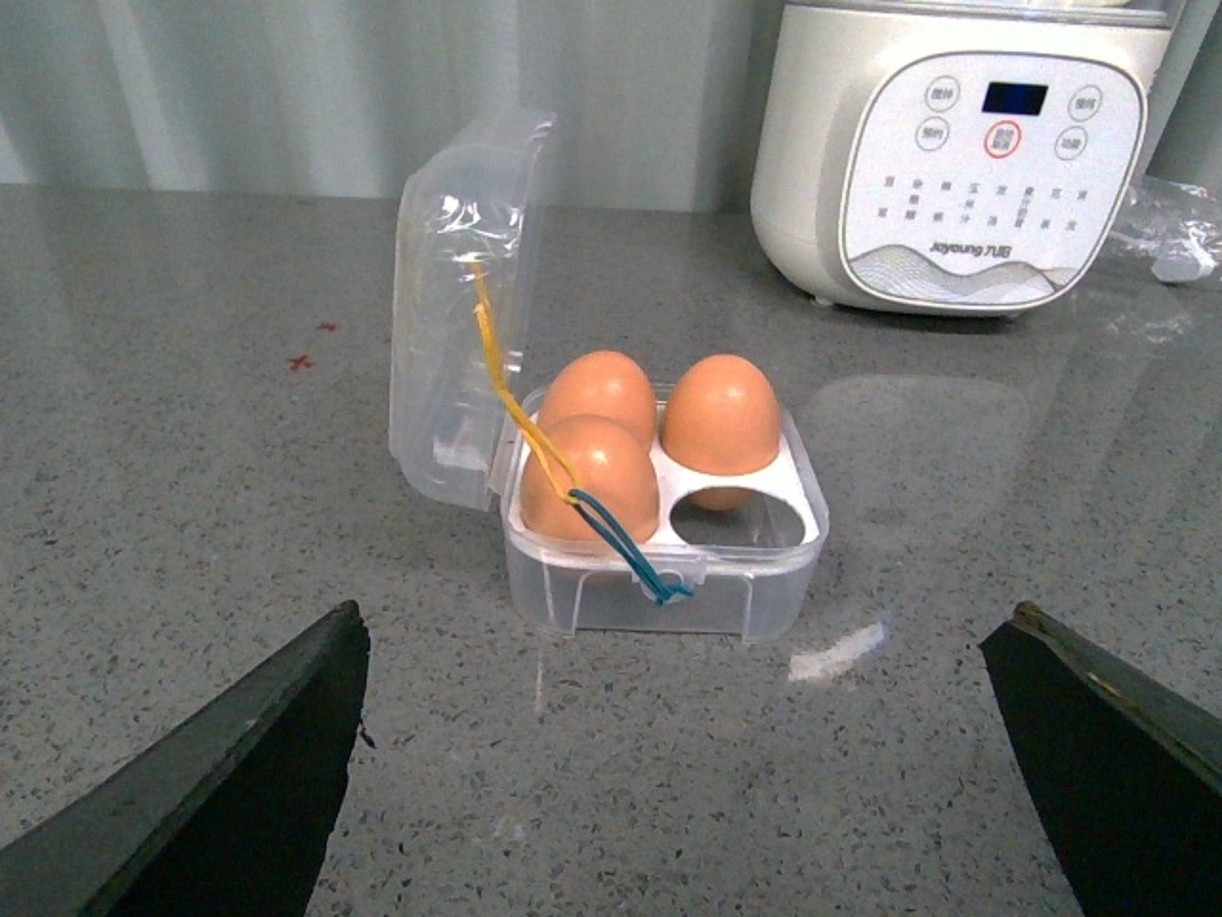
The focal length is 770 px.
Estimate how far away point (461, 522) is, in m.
0.279
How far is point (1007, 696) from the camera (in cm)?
9.7
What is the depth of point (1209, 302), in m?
0.536
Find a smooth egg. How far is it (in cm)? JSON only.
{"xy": [604, 383], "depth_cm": 25.4}
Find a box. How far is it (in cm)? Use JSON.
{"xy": [745, 562], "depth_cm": 21.5}
